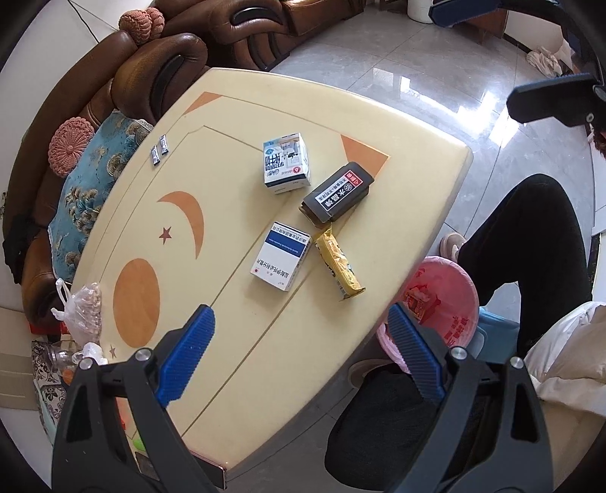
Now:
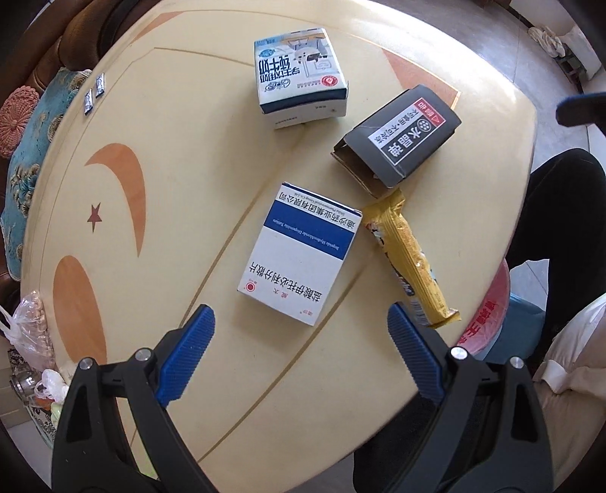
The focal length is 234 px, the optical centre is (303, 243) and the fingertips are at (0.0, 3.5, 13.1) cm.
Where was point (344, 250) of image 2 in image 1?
[300, 253]
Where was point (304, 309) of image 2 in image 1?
[280, 281]
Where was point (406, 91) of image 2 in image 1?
[341, 167]
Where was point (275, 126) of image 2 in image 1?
[274, 192]
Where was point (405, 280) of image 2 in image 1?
[330, 268]
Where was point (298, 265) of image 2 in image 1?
[279, 260]
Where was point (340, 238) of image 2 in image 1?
[299, 247]
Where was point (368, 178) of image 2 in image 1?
[314, 218]
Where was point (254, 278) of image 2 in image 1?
[258, 266]
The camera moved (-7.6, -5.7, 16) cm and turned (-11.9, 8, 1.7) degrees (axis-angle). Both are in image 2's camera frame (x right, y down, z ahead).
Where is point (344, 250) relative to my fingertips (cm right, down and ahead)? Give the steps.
In image 1: (300, 253)
Lens distortion: small
Without the rotation = (300, 253) rotated by (11.9, -8, -1.7) degrees = (266, 204)
Shift in x = 266 − 344 = -78 px
Pixels from centre = 266 − 303 = -37 px
Depth = (focal length × move right − pixels from centre × move ahead) ÷ shift = (234 × (-7.6) − (-37) × 16) ÷ (-78) = (-1778.4 − (-592)) ÷ (-78) = -1186.4 ÷ (-78) = 15.2 cm
Right of the camera = (x − centre x) × depth ÷ focal length = (344 − 303) × 15.2 ÷ 234 = 2.7 cm
Down from the camera = (y − centre y) × depth ÷ focal length = (250 − 243) × 15.2 ÷ 234 = 0.5 cm
Offset = (right, down, depth) − fingertips = (2.7, 0.5, 15.2) − (0.0, 3.5, 13.1) = (2.7, -3.0, 2.1) cm
Between the fingers? no
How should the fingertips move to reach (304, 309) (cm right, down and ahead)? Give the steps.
In image 1: (280, 281)
Lens distortion: small
Without the rotation = (280, 281) rotated by (11.9, -8, -1.7) degrees = (247, 233)
Shift in y = 233 − 309 = -76 px
Pixels from centre = 233 − 243 = -10 px
Depth = (focal length × move down − pixels from centre × move ahead) ÷ shift = (234 × (-5.7) − (-10) × 16) ÷ (-76) = (-1333.8 − (-160)) ÷ (-76) = -1173.8 ÷ (-76) = 15.4 cm
Right of the camera = (x − centre x) × depth ÷ focal length = (304 − 303) × 15.4 ÷ 234 = 0.1 cm
Down from the camera = (y − centre y) × depth ÷ focal length = (309 − 243) × 15.4 ÷ 234 = 4.3 cm
Offset = (right, down, depth) − fingertips = (0.1, 4.3, 15.4) − (0.0, 3.5, 13.1) = (0.1, 0.8, 2.3) cm
Between the fingers? no
